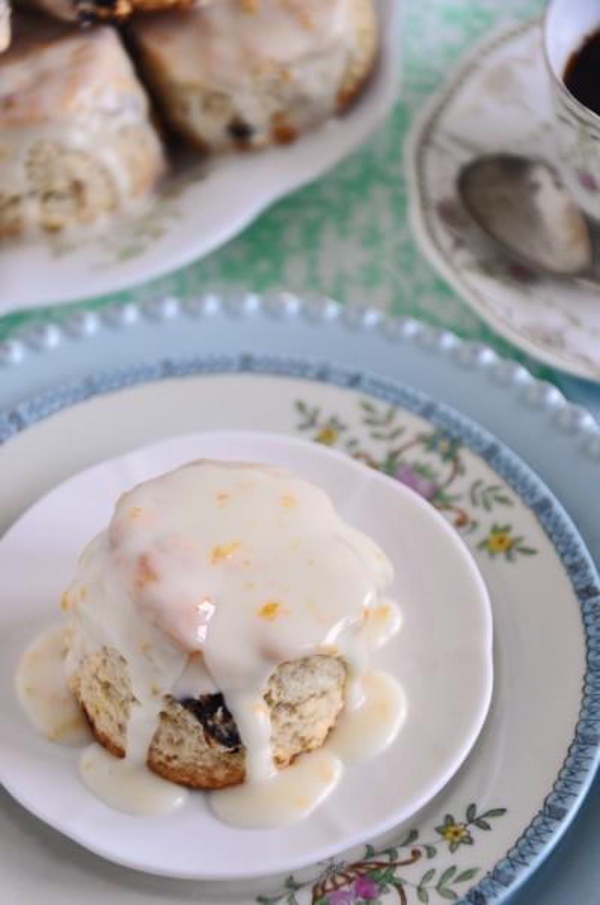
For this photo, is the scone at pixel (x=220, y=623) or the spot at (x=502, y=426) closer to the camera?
The scone at pixel (x=220, y=623)
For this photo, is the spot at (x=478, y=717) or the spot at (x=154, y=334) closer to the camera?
The spot at (x=478, y=717)
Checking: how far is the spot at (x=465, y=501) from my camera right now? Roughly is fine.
~19 inches
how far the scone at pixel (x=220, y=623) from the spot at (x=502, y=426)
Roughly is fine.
~5 inches
